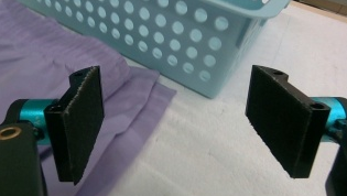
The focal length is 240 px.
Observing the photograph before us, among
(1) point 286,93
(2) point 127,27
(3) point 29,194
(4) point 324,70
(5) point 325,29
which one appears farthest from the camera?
(5) point 325,29

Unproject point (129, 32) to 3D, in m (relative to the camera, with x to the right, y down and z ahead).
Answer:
(-0.038, -0.057, 0.204)

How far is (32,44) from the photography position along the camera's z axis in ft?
0.614

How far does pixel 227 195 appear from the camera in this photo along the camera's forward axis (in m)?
0.147

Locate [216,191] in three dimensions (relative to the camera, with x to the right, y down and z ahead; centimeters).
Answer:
(2.6, 5.7, 14.7)

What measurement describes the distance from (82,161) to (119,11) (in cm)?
14.9

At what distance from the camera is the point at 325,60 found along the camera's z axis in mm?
280

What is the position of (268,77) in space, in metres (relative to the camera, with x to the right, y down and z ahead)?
(0.036, -0.008, 0.095)

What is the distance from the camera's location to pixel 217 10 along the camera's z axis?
0.154m

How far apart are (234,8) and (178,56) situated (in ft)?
0.196

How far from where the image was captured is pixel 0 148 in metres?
0.059

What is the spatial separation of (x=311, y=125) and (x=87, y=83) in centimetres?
7.7

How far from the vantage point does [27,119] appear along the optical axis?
0.251ft

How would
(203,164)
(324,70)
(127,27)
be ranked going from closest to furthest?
(203,164), (127,27), (324,70)

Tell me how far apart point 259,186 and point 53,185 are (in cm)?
12.4

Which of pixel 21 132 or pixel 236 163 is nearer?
pixel 21 132

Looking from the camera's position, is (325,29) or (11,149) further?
(325,29)

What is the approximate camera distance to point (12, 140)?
62 millimetres

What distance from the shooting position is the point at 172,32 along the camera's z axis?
0.182 metres

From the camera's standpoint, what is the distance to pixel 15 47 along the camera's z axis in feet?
0.607

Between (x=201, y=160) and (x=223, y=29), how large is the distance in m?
0.088
